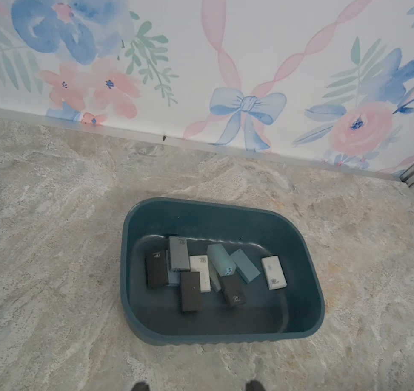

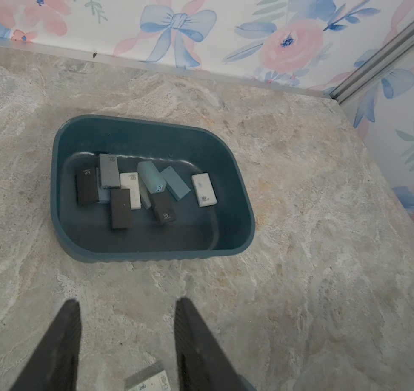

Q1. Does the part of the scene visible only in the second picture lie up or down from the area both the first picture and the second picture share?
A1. down

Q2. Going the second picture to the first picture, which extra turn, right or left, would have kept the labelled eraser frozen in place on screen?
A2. right

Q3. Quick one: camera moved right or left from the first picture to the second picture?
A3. right

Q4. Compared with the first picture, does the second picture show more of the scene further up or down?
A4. down

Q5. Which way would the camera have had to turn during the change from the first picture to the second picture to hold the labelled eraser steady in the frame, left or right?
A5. left

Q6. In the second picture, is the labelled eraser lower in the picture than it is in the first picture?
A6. no

